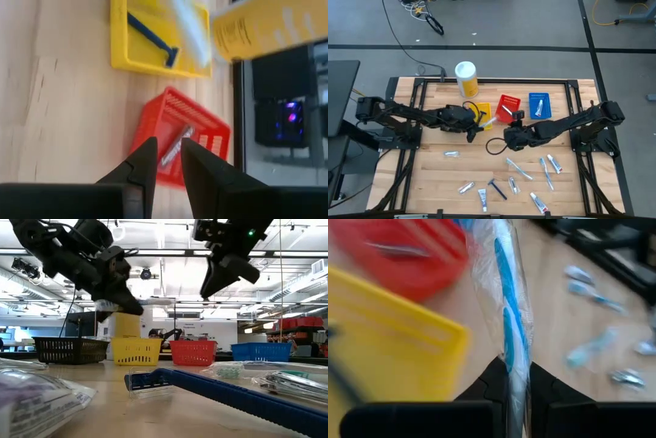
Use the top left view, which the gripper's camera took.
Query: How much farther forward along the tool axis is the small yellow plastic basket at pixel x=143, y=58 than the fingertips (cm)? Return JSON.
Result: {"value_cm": 19.8}
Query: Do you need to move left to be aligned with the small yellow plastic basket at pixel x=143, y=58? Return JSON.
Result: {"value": true}
